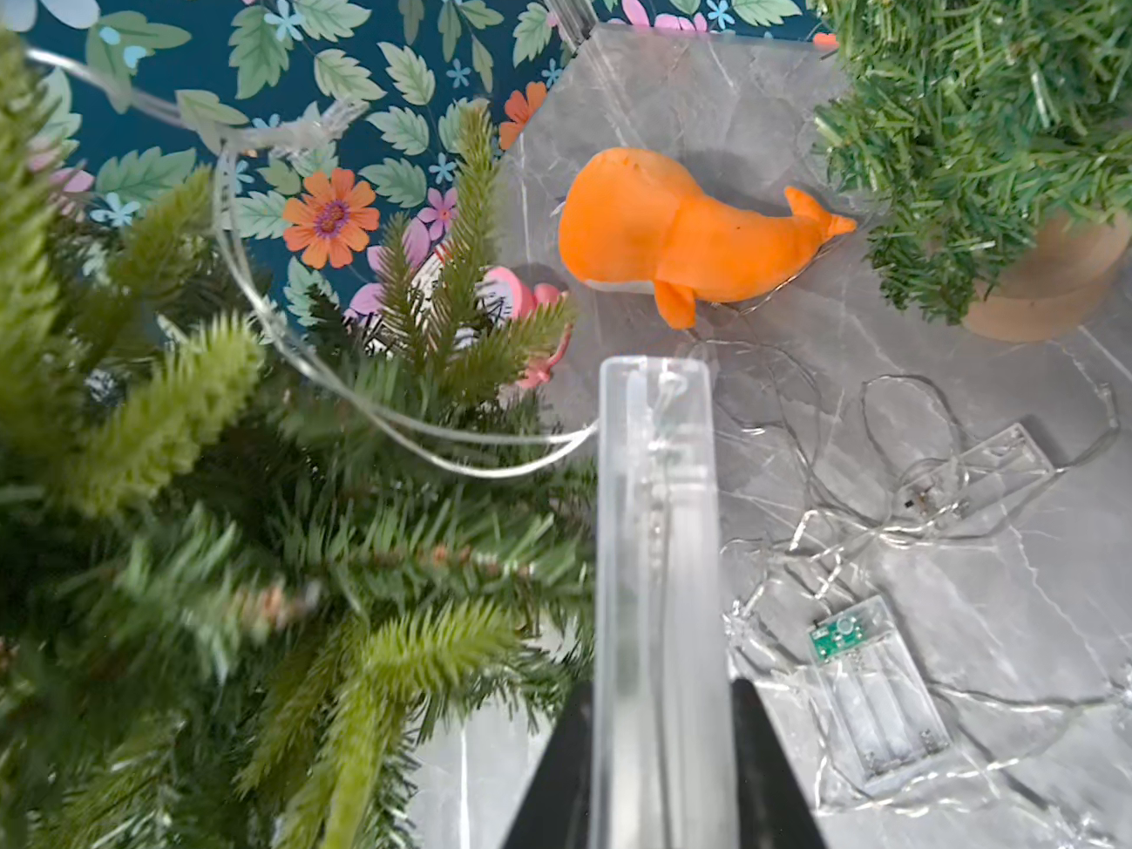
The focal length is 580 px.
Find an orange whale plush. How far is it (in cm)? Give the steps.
Position in the image: (670, 233)
Endpoints: (560, 214), (796, 273)
Apparent size = √((796 - 560)² + (273 - 214)²) = 243 px
Actual size ≈ 18.9 cm
Depth = focal length × actual size / apparent size = 580 × 18.9 / 243 = 45.1 cm
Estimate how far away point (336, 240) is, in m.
0.648
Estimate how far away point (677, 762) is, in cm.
7.3
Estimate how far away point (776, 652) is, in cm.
36.0
